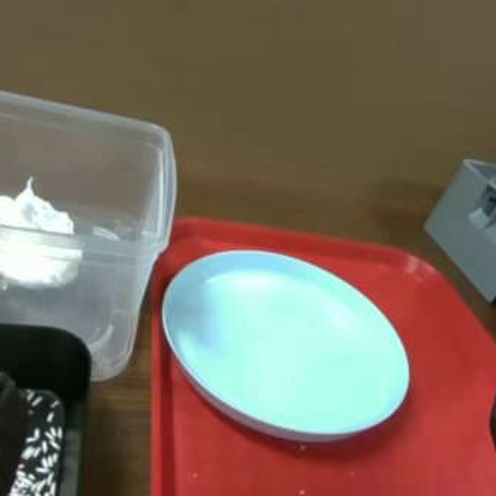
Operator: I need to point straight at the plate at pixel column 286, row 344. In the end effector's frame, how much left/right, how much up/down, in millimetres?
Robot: right 20 millimetres; down 171 millimetres
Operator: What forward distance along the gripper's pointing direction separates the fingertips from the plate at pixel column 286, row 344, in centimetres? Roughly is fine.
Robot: about 22 centimetres
